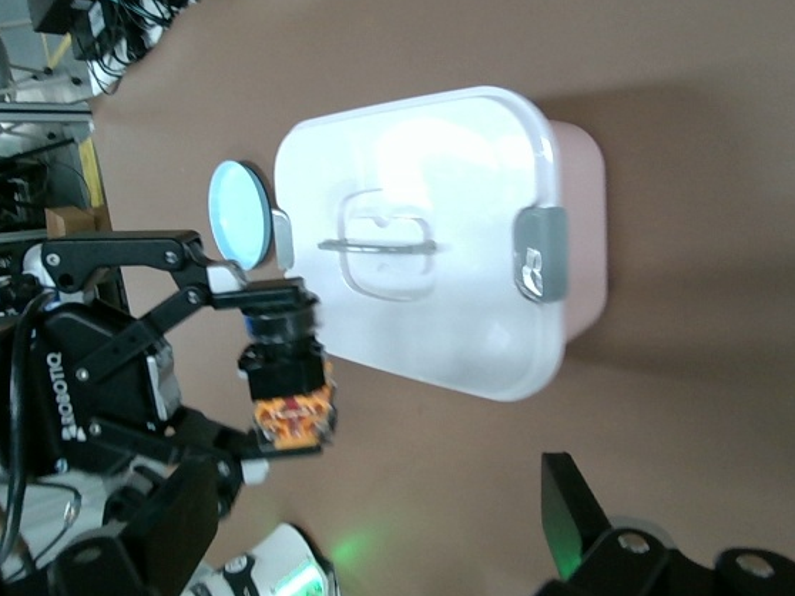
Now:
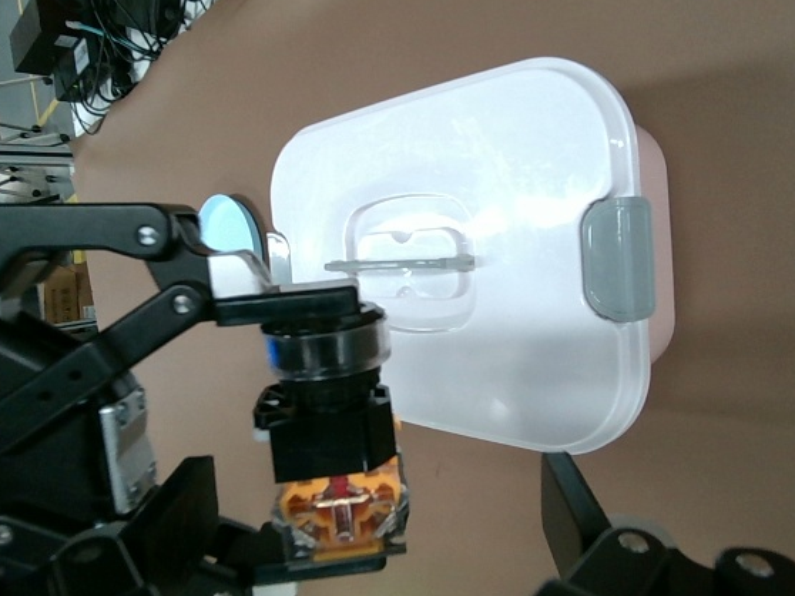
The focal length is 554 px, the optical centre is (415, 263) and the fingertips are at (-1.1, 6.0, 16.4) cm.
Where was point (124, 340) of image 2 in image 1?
[159, 318]
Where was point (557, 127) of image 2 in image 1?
[497, 147]
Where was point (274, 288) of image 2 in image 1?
[248, 286]
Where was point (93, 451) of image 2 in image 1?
[143, 382]
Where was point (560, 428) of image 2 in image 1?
[496, 380]
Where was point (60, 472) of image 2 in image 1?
[125, 394]
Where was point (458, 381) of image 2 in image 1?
[423, 341]
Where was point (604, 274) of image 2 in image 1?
[528, 266]
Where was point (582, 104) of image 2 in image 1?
[515, 130]
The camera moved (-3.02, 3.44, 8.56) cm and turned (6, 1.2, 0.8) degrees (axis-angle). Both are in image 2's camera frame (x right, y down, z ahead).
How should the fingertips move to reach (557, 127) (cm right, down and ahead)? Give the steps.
Same point in image 1: (497, 147)
Lens distortion: small
With the camera's turn undone = (497, 147) rotated by (-6, -1.2, -0.8) degrees = (483, 206)
Disparity in y = 206 - 127 = 79 px
Pixels from centre = 206 - 263 = -57 px
Depth = (focal length * move down - pixels from centre * move ahead) / disparity = (554 * 3.44 - (-57) * 8.56) / 79 = (1905.76 - (-487.92)) / 79 = 2393.68 / 79 = 30.3 cm
Right of the camera = (x - centre x) * depth / focal length = (557 - 415) * 30.3 / 554 = 7.8 cm
Down from the camera = (y - centre y) * depth / focal length = (127 - 263) * 30.3 / 554 = -7.4 cm
From the fingertips = (right, down, depth) - fingertips = (7.8, -7.4, 30.3) - (-1.1, 6.0, 16.4) = (8.9, -13.4, 13.9) cm
If I closed now, would that point be between the fingertips? no
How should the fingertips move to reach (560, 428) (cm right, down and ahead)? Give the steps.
Same point in image 1: (496, 380)
Lens distortion: small
With the camera's turn undone = (496, 380) rotated by (-6, -1.2, -0.8) degrees = (488, 441)
Disparity in x = 488 - 560 = -72 px
Pixels from centre = 488 - 415 = 73 px
Depth = (focal length * move right - pixels from centre * move ahead) / disparity = (554 * (-3.02) - 73 * 8.56) / (-72) = (-1673.08 - 624.88) / (-72) = -2297.96 / (-72) = 31.9 cm
Right of the camera = (x - centre x) * depth / focal length = (560 - 415) * 31.9 / 554 = 8.3 cm
Down from the camera = (y - centre y) * depth / focal length = (428 - 263) * 31.9 / 554 = 9.5 cm
From the fingertips = (right, down, depth) - fingertips = (8.3, 9.5, 31.9) - (-1.1, 6.0, 16.4) = (9.4, 3.5, 15.5) cm
If I closed now, would that point be between the fingertips? no
